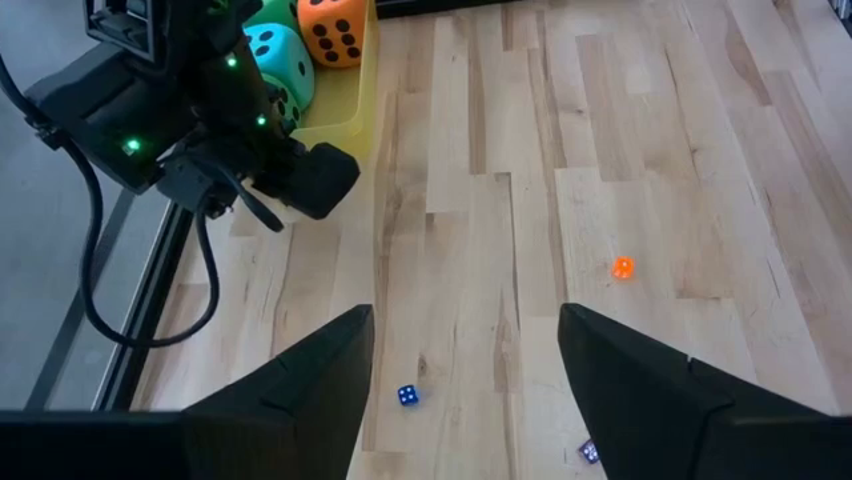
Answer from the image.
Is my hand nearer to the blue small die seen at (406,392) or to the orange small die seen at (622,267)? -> blue small die
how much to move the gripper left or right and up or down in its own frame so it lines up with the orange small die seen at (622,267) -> right 0.155 m, down 0.090 m
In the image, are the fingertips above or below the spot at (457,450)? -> above
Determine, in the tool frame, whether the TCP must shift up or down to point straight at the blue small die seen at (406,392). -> down
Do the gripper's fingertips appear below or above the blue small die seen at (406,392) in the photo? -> above
